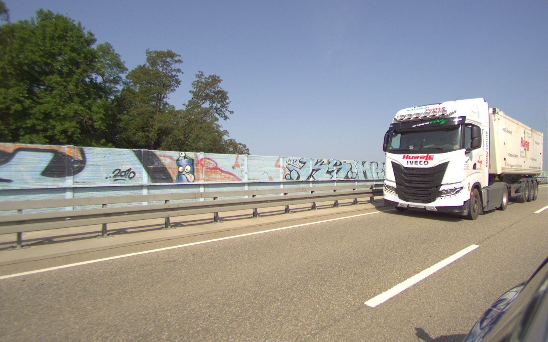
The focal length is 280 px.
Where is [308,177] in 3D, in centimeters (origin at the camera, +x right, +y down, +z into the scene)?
(191, 49, 1420)

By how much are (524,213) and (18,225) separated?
47.1 ft

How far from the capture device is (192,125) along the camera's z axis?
28769 millimetres

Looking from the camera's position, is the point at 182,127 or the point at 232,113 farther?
the point at 232,113

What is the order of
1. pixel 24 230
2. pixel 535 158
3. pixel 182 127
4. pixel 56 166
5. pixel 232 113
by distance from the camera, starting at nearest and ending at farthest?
pixel 24 230 → pixel 56 166 → pixel 535 158 → pixel 182 127 → pixel 232 113

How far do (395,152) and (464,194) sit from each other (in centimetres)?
242

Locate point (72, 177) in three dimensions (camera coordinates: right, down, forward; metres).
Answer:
(-5.53, 0.26, 7.92)

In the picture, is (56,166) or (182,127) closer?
(56,166)

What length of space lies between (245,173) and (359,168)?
8319 mm

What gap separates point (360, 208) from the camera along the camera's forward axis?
10.6 meters

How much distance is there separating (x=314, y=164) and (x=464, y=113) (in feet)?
23.3

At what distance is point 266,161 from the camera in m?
12.5

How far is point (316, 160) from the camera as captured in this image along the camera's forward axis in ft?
47.9

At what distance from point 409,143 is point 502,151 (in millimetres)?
3625

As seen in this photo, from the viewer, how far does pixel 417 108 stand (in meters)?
9.74

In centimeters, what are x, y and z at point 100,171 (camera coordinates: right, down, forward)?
(-504, 12, 840)

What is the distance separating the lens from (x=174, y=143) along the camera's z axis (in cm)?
3380

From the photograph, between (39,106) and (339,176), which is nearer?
(339,176)

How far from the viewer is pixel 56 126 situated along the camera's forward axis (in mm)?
23520

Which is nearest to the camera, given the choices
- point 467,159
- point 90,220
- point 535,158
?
point 90,220

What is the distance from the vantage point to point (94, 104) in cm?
2527

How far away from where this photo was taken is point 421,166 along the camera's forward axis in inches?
361

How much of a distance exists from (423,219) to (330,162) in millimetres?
6971
